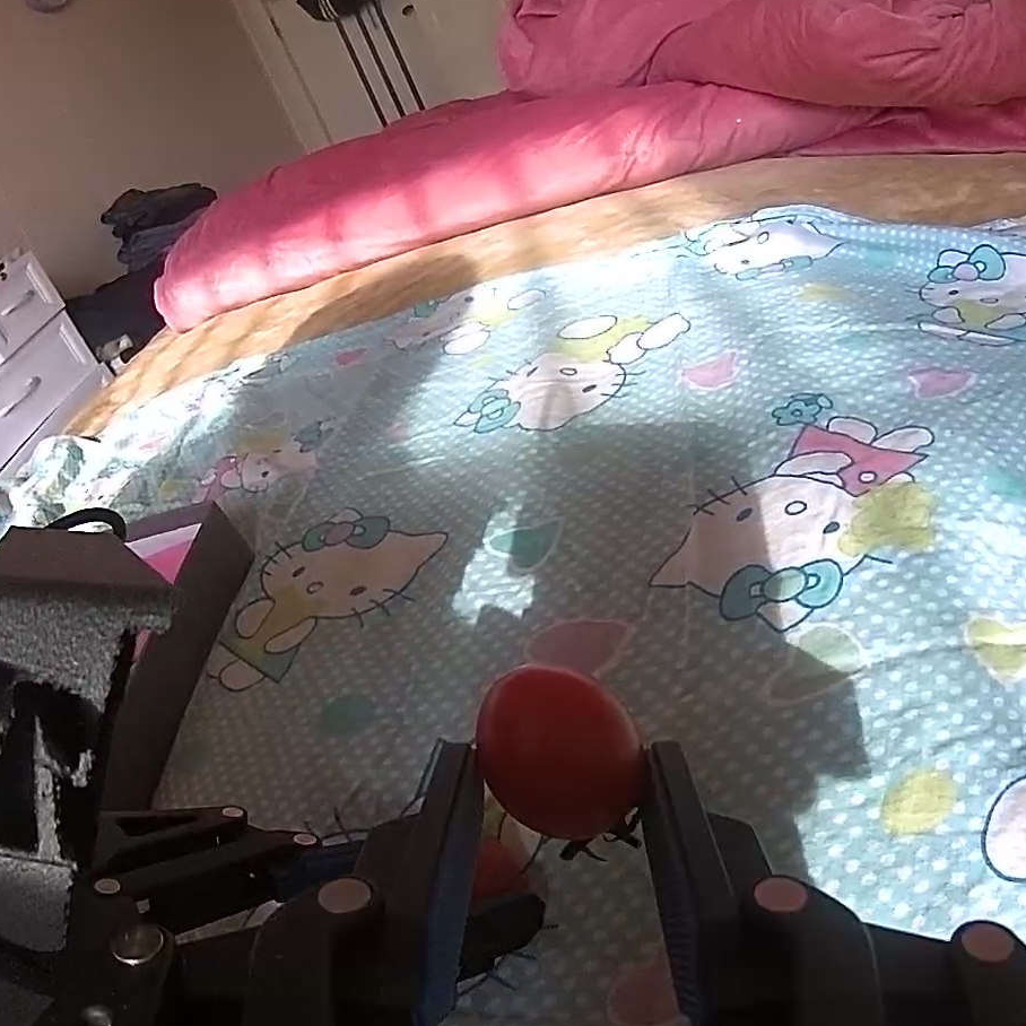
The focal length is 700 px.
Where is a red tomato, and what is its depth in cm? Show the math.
Location: (557, 749)
Endpoints: (503, 807), (612, 697)
Span in the image = sqrt((612 - 503)^2 + (807 - 697)^2) = 155 px
Actual span ≈ 2.4 cm
Depth = focal length * actual span / span in the image = 700 * 2.4 / 155 = 10.8 cm
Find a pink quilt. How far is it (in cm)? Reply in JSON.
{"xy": [739, 35], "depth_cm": 47.2}
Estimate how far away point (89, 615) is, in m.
0.075
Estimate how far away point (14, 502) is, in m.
0.573
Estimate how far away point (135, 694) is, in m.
0.261
